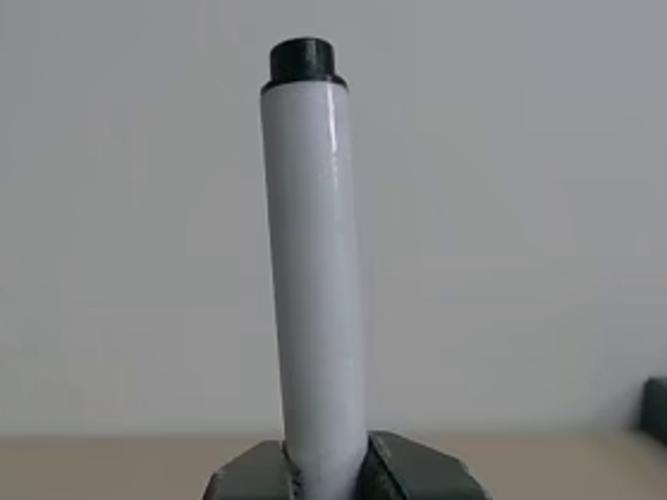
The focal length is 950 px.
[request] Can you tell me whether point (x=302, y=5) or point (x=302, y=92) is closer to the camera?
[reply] point (x=302, y=92)
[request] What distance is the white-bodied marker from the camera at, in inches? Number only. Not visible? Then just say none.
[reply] 3.7
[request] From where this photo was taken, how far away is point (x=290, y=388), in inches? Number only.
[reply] 3.6
